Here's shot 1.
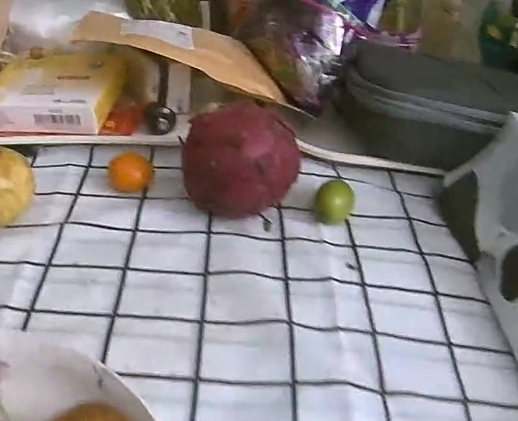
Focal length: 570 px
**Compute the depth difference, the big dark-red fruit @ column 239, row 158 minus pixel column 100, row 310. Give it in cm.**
Around 4.8 cm deeper.

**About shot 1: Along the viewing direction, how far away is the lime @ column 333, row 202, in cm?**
Estimated at 38.1 cm.

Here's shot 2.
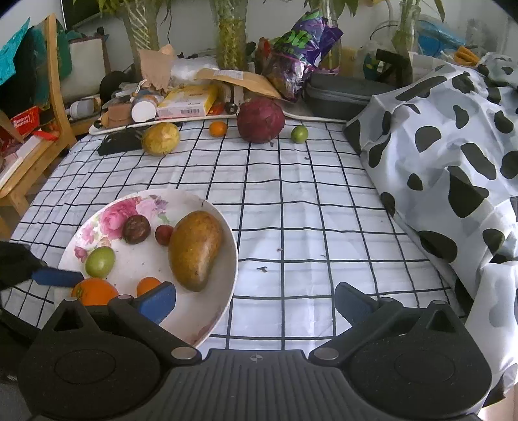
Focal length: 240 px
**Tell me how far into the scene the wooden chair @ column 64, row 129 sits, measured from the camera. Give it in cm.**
Its depth is about 65.2 cm.

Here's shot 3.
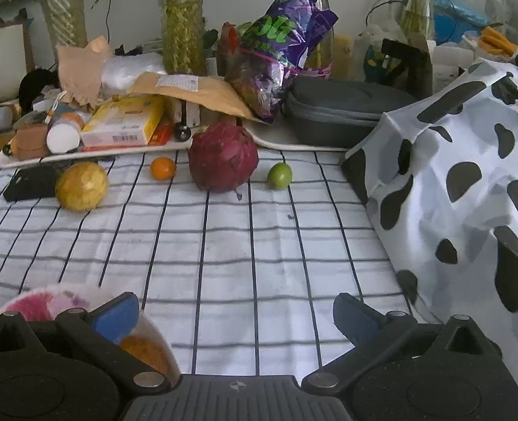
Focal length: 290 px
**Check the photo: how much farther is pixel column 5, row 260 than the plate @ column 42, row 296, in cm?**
Depth difference is 5.2 cm.

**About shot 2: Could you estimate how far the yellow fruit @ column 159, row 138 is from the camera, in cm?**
That's 33.6 cm.

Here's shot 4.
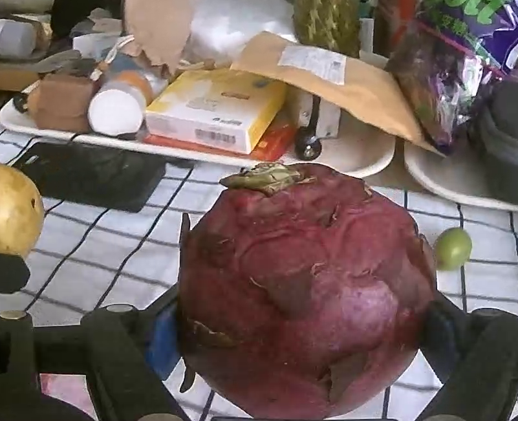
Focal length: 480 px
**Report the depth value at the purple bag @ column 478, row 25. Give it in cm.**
36.3 cm or so.

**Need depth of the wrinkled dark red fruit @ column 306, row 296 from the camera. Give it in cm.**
It's about 9.6 cm away.

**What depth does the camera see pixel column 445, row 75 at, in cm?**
Close to 38.8 cm.

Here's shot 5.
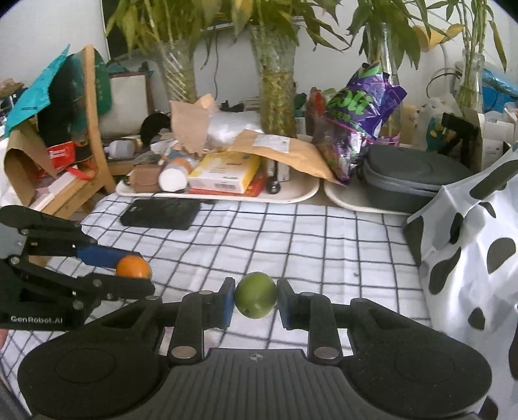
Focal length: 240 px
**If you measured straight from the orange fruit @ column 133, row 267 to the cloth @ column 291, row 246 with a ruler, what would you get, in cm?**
It comes to 20.7 cm.

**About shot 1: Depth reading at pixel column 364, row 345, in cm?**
Close to 29.5 cm.

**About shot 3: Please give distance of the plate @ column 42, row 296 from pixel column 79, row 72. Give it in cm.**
The distance is about 36.5 cm.

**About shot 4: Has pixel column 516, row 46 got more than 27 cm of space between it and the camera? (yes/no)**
Yes

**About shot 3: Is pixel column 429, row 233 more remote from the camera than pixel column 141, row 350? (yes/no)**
Yes

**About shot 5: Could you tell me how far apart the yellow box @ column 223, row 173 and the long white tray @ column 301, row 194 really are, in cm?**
Somewhere around 14.1 cm.

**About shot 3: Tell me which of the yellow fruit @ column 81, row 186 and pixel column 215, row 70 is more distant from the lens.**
It would be pixel column 215, row 70.

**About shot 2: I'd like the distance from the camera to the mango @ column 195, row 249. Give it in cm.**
Maybe 20.3 cm.

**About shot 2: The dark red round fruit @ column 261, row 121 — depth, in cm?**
Roughly 33.3 cm from the viewpoint.

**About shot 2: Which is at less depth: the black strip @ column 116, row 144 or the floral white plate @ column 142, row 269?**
Looks like the floral white plate.

